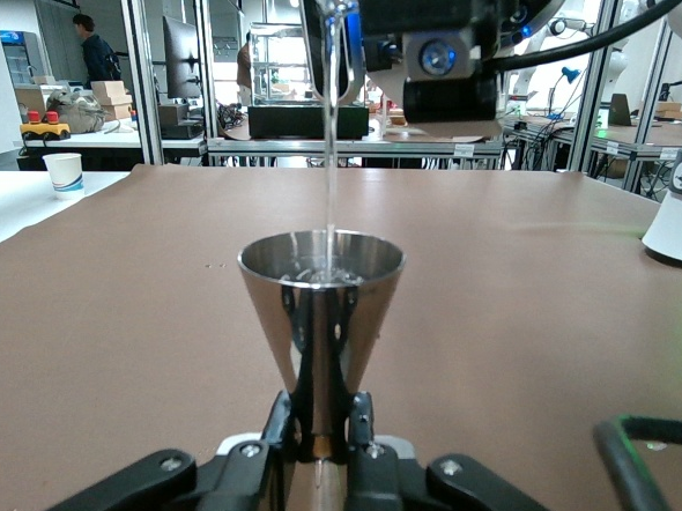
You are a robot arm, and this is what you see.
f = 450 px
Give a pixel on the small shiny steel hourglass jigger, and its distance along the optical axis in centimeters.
(321,311), 11 cm
